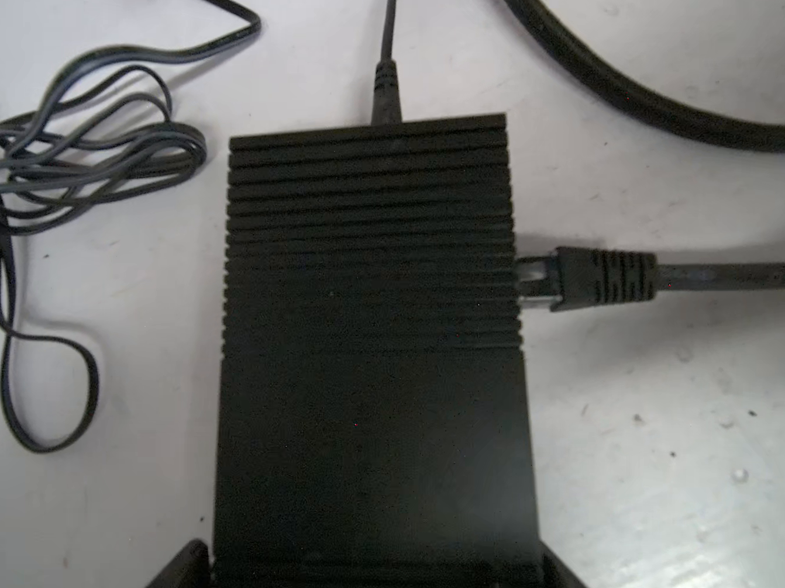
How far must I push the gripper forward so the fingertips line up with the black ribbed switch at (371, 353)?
about 0.8cm
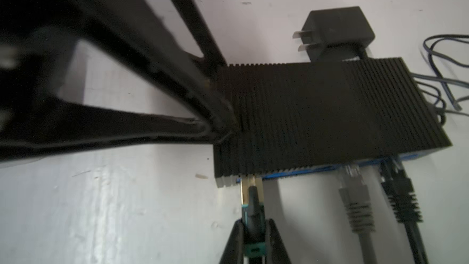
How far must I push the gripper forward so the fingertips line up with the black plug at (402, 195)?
about 1.8cm
